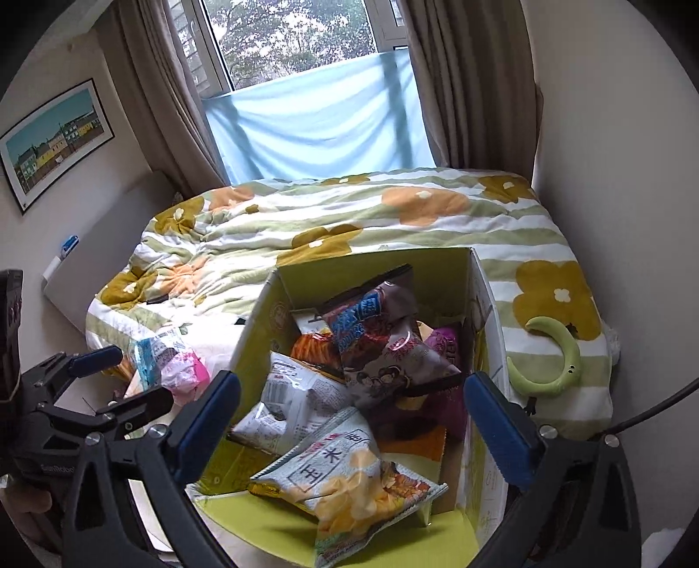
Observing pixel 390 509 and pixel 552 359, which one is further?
pixel 552 359

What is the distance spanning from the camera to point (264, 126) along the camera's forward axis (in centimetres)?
125.2

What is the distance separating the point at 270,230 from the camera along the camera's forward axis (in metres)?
0.979

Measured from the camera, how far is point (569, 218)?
738 mm

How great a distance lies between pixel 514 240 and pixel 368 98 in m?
1.015

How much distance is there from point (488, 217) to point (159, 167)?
1852 mm

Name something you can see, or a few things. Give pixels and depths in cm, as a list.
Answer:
- corn-chip bag (344, 476): 15.3 cm
- green-lined cardboard box (373, 262): 31.8 cm

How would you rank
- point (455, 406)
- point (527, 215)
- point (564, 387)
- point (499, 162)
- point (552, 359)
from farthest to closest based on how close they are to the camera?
point (499, 162), point (527, 215), point (552, 359), point (564, 387), point (455, 406)

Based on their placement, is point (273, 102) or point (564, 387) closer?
point (564, 387)

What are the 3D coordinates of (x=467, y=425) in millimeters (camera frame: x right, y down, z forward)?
(122, 133, 240)

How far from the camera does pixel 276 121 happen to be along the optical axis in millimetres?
1231

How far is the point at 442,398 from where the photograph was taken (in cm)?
23.1

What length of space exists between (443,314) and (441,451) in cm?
17.8

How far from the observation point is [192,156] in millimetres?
1195

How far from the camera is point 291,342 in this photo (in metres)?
0.351

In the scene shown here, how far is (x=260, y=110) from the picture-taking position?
46.17 inches

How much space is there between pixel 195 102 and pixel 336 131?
2.821ft

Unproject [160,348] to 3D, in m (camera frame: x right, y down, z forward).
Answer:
(-0.333, 0.087, 0.374)
